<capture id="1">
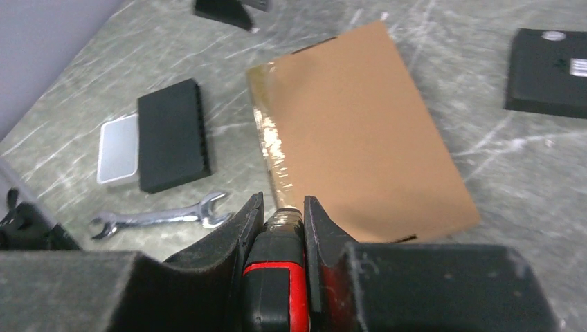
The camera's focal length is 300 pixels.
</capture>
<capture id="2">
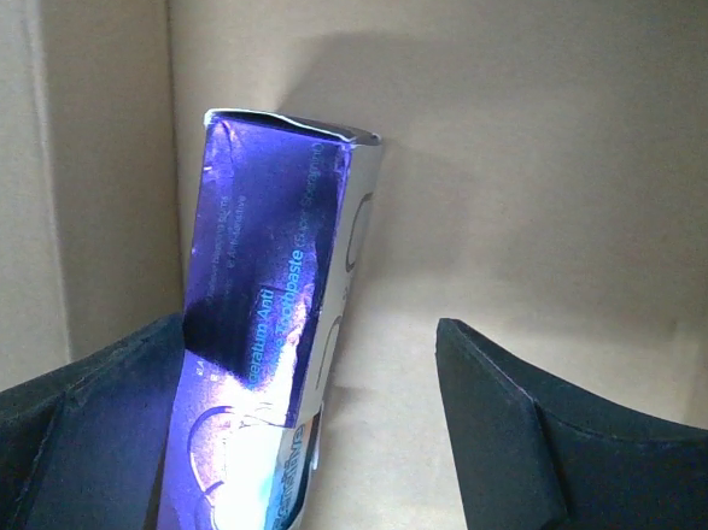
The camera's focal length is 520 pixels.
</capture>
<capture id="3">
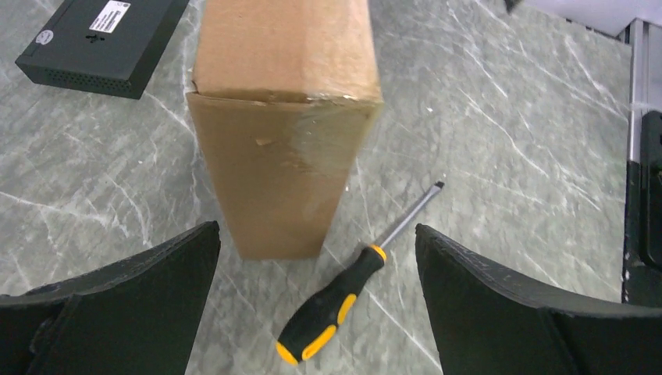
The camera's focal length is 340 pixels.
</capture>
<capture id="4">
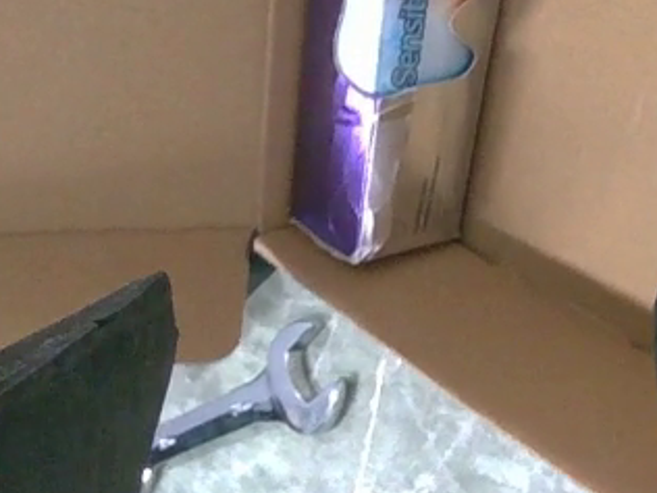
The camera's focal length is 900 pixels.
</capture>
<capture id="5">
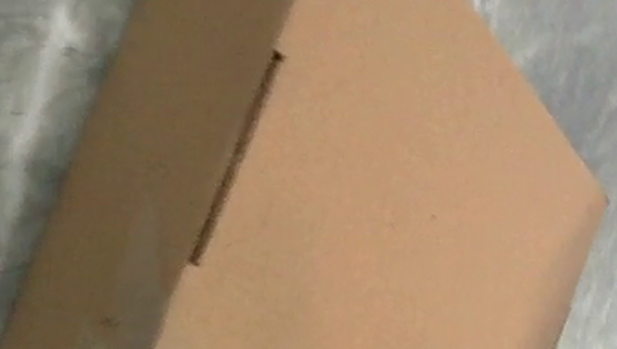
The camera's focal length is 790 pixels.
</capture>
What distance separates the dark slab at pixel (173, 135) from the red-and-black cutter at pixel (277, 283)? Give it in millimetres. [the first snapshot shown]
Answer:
About 408 millimetres
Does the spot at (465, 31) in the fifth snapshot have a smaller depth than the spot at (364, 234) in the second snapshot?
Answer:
No
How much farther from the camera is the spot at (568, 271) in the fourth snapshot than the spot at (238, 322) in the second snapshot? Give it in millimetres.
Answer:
134 millimetres
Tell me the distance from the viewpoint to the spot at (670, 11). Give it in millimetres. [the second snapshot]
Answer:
About 150 millimetres
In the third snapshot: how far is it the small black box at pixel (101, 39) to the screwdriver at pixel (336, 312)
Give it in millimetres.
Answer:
About 331 millimetres
